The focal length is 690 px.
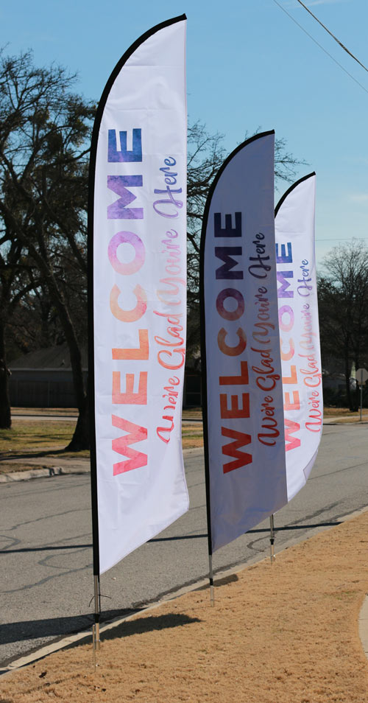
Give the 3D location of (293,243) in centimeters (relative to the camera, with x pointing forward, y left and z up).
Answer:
(872, -138, 136)

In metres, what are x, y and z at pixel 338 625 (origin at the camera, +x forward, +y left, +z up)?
(4.97, -1.11, -1.97)

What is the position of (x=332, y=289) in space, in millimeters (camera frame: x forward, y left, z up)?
(55438, -11889, 4986)

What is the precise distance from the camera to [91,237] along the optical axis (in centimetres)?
488

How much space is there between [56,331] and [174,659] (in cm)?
6686

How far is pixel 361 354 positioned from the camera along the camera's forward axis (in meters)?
57.2

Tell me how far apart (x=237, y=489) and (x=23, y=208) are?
20.4 m

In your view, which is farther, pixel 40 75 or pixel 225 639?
pixel 40 75

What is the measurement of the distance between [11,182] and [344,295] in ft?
121

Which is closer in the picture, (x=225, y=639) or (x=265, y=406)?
(x=225, y=639)

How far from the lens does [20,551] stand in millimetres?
8430

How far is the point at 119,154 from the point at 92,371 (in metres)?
1.65

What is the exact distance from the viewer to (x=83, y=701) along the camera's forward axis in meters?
3.93

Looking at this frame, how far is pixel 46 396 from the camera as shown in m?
57.5

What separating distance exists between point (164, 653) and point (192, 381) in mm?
52743

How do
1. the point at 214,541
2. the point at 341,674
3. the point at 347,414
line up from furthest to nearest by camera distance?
the point at 347,414, the point at 214,541, the point at 341,674

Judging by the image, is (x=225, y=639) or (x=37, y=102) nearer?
(x=225, y=639)

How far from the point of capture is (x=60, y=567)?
25.3ft

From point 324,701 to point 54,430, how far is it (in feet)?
86.9

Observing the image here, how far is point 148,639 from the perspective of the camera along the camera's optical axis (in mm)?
4992

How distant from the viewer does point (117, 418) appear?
4.93 m

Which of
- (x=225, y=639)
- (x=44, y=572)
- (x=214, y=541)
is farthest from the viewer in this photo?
(x=44, y=572)

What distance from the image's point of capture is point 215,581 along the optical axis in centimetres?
686
